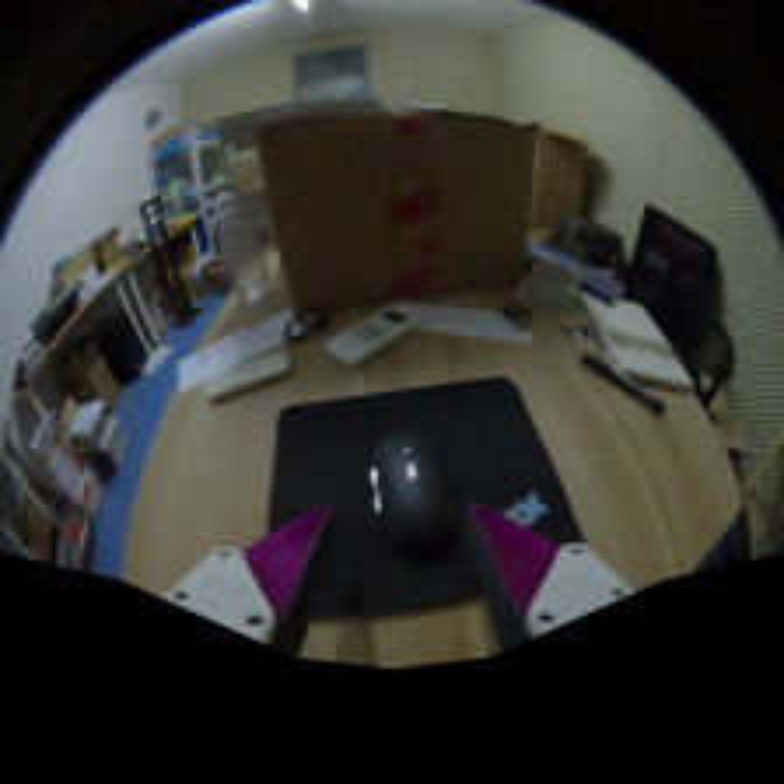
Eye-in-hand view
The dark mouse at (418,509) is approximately 6 cm in width.
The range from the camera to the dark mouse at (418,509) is 20 cm.
